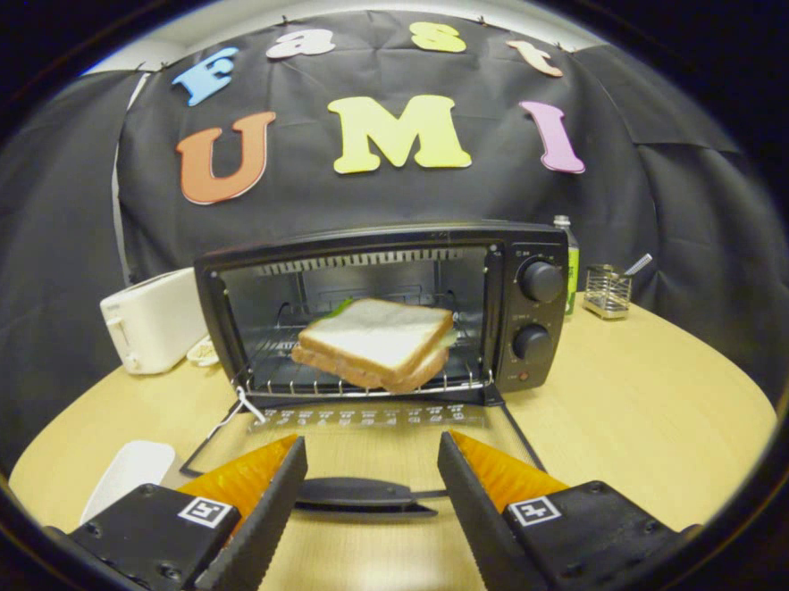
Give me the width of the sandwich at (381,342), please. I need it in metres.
0.128 metres.
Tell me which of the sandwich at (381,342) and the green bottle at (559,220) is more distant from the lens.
The green bottle.
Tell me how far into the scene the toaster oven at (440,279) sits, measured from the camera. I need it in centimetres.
43.0 centimetres.
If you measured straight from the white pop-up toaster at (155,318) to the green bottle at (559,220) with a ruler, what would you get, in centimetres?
68.5 centimetres.
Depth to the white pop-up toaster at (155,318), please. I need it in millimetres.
370 millimetres.
